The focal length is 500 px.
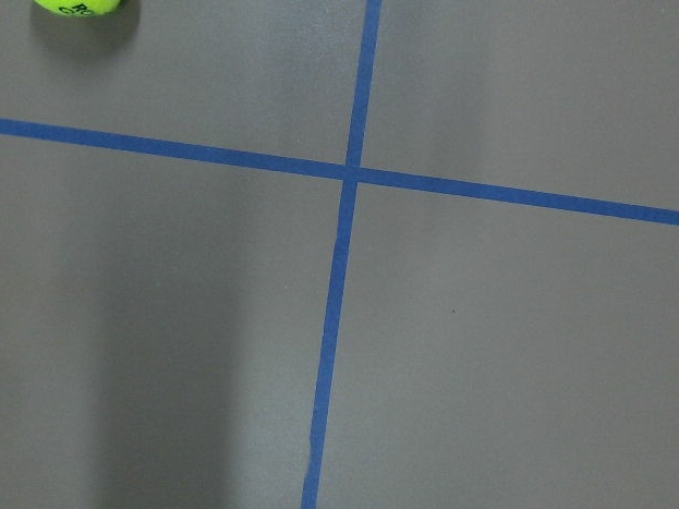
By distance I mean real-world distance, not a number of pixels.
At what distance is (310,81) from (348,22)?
5.1 cm

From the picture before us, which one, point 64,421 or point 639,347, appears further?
point 639,347

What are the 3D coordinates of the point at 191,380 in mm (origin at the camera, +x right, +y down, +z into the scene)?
(-103, 88, 349)

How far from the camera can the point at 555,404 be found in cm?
36.8

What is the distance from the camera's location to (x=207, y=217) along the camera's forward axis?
0.350 meters

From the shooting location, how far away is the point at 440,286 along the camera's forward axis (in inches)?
14.25

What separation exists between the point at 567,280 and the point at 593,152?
3.82 inches

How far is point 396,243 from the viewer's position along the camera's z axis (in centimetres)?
36.0

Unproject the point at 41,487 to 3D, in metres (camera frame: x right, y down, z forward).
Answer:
(-0.202, 0.159, 0.340)

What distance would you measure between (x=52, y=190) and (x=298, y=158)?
0.169 metres

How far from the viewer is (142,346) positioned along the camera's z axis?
1.135ft

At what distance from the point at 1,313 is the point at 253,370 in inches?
6.86

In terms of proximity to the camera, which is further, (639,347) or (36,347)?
(639,347)

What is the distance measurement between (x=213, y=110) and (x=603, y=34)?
29.2 centimetres

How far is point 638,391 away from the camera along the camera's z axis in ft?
1.224

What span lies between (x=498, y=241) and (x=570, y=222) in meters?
0.056

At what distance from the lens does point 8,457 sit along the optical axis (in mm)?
338

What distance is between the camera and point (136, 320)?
1.135 ft

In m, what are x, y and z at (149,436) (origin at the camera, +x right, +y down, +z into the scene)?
(-0.131, 0.126, 0.346)

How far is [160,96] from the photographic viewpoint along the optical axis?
1.135 ft

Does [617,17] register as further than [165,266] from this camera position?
Yes
